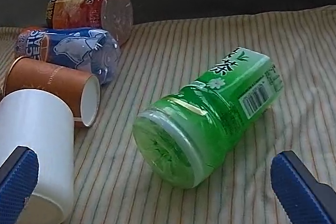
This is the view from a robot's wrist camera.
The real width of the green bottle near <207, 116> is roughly 5 cm.
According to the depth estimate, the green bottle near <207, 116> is 18 cm from the camera.
